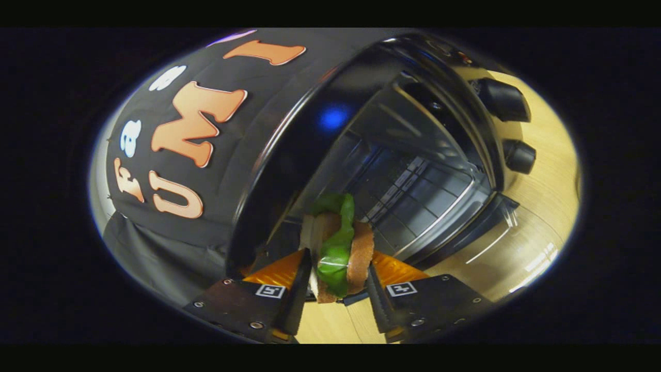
In the comparison between point (x=349, y=288) and point (x=425, y=251), the closer to the camera is point (x=349, y=288).
Relative to the camera, point (x=381, y=271) sits at a depth of nine centimetres.
Point (x=428, y=206) lies at roughly fifteen centimetres from the camera.
The z-distance from the camera to point (x=352, y=245) is ten centimetres.
Between point (x=438, y=198) and point (x=344, y=288), the one lying at greater depth is point (x=438, y=198).
